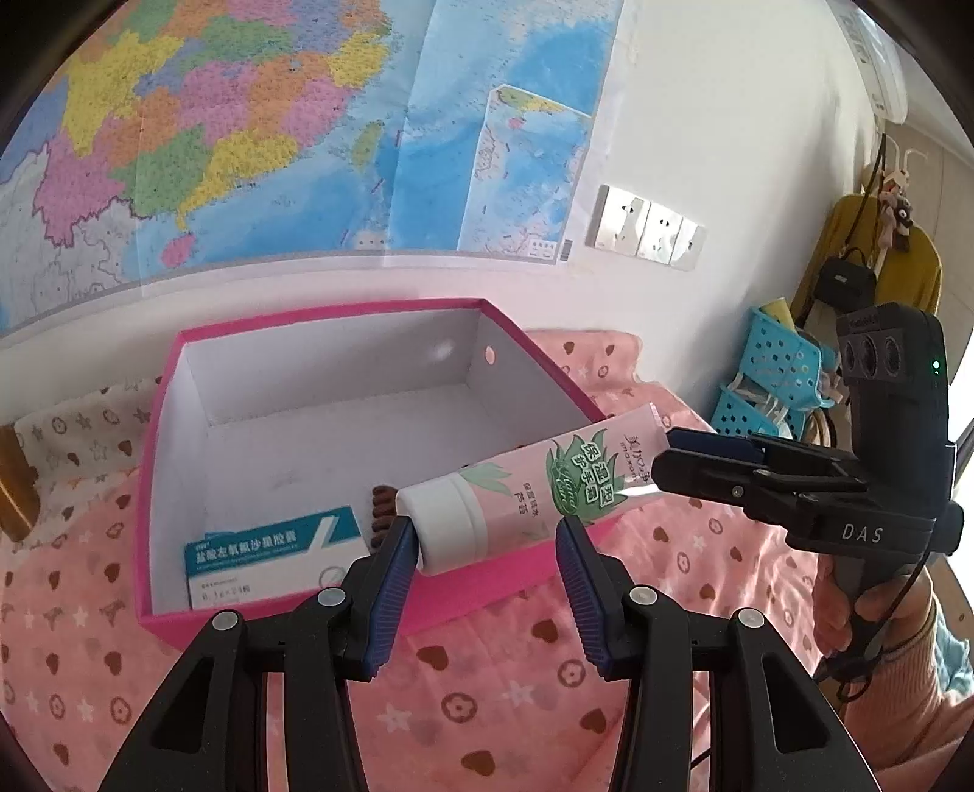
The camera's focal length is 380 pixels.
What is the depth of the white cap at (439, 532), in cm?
12.4
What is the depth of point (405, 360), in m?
0.365
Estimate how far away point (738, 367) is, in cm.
85.3
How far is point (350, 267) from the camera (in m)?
0.313
